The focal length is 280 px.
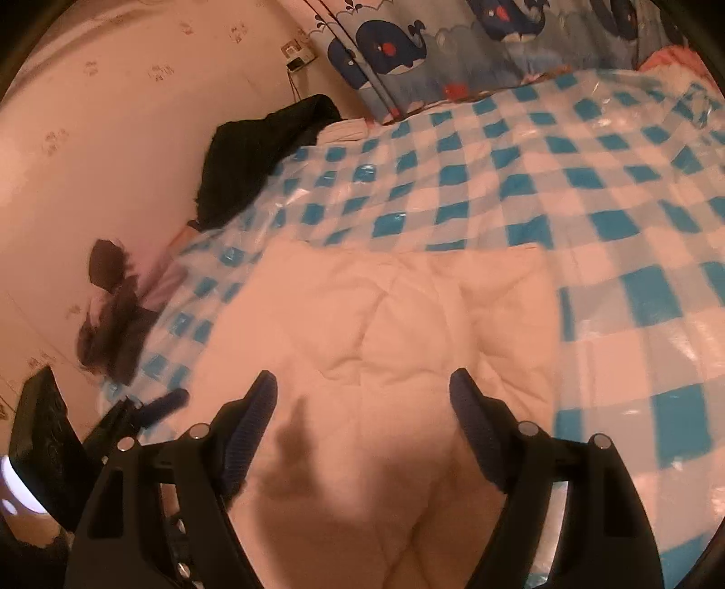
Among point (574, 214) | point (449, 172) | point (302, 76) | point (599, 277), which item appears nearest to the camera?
point (599, 277)

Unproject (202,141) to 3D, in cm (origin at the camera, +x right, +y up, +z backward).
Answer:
(-61.1, 61.7, -80.0)

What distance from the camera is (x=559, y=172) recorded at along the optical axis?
0.300 m

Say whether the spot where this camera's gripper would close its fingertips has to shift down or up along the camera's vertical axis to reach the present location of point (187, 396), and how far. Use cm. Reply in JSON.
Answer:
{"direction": "down", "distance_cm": 4.0}

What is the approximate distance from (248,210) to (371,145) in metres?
0.397

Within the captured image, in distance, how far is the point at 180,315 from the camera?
0.531 meters

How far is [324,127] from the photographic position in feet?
2.580

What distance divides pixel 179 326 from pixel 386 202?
0.514m

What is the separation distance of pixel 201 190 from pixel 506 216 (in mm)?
920

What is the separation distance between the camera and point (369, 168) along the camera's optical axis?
2.045ft

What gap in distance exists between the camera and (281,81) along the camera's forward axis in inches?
35.64

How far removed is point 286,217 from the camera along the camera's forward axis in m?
0.652

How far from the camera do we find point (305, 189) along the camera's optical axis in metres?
0.671

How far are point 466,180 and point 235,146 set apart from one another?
2.510ft

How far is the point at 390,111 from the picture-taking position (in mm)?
798

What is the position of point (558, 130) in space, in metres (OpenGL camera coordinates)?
(0.362, 0.323, -0.347)

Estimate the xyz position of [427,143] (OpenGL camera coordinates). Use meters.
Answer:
(0.146, 0.362, -0.546)

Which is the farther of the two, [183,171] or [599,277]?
[183,171]

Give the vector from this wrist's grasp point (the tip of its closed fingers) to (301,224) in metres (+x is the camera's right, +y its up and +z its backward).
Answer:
(-0.146, 0.220, -0.492)

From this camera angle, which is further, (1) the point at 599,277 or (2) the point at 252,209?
(2) the point at 252,209

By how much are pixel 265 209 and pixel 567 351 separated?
28.67 inches

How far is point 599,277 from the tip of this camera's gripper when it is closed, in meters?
0.232

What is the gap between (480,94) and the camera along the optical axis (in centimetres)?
66.6

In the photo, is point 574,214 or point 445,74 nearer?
point 574,214

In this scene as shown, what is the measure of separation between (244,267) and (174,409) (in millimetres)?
489

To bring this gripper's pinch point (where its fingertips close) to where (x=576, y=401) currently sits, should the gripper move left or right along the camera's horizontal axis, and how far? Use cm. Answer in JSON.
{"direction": "right", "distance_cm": 14.6}

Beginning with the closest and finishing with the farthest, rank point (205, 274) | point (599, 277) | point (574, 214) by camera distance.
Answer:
1. point (599, 277)
2. point (574, 214)
3. point (205, 274)
